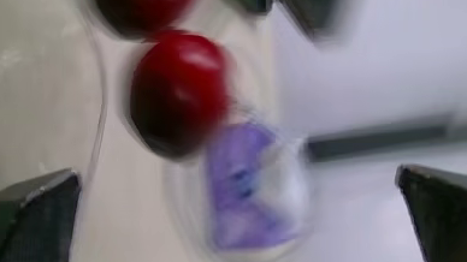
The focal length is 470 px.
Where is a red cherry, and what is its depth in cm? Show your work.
Pixel: (178, 95)
Endpoints: (143, 140), (216, 46)
Span in pixels = √((216 - 143)² + (140 - 46)²) = 119 px
True span ≈ 2.6 cm
Depth = focal length × true span / span in pixels = 470 × 2.6 / 119 = 10.3 cm
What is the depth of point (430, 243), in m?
0.090
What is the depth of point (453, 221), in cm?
8.1
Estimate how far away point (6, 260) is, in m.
0.063
